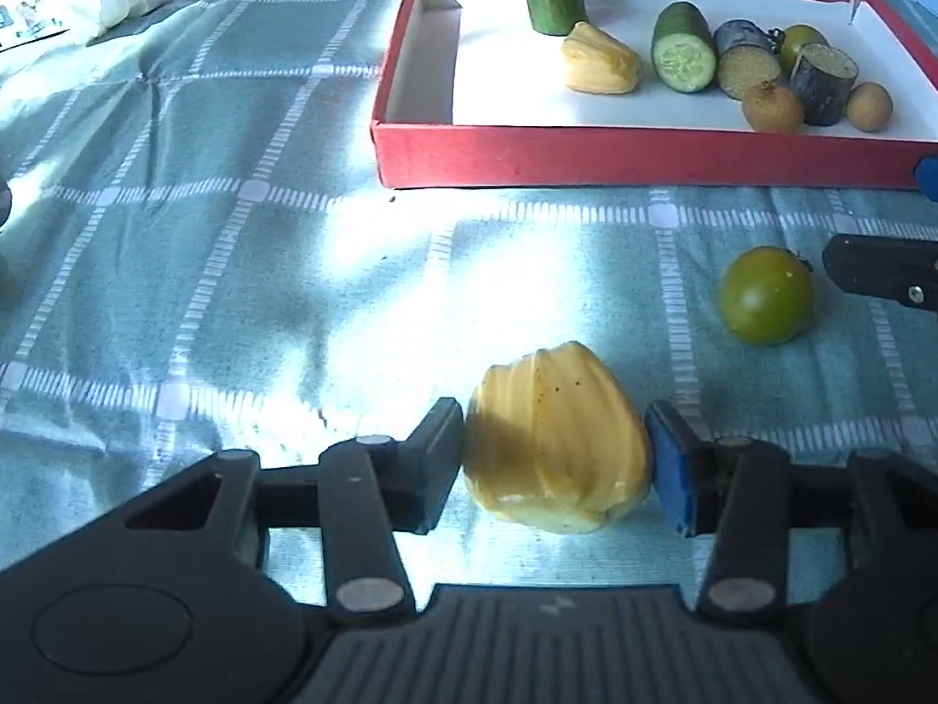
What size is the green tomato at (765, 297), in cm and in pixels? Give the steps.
True span: about 3.5 cm
Edge pixels: (765, 246), (765, 344)
Span in the image = 344 - 246 = 98 px
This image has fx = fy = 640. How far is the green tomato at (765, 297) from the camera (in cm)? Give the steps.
Depth = focal length * true span / span in the image = 640 * 3.5 / 98 = 22.9 cm
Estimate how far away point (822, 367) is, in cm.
21.9
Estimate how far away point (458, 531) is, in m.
0.172
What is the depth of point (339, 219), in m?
0.256
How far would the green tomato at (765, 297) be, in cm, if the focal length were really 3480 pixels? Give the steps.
Depth = focal length * true span / span in the image = 3480 * 3.5 / 98 = 124.3 cm
